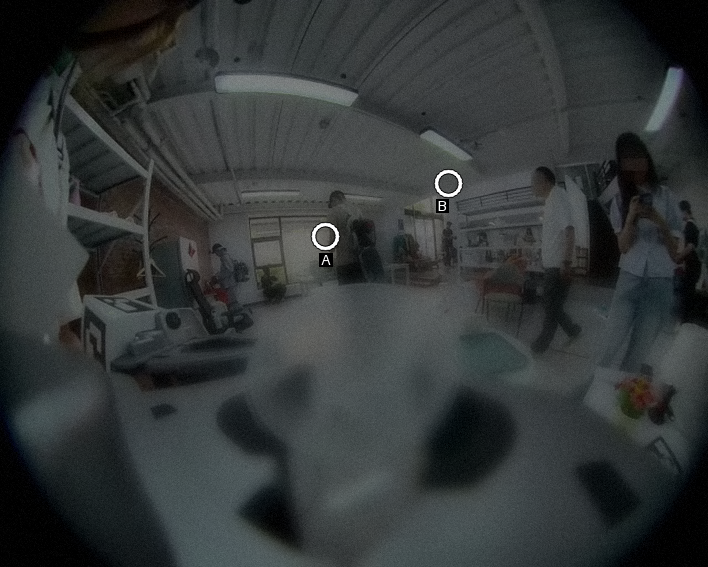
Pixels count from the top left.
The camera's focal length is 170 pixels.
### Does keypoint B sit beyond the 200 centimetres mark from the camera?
yes

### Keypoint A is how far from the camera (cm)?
551

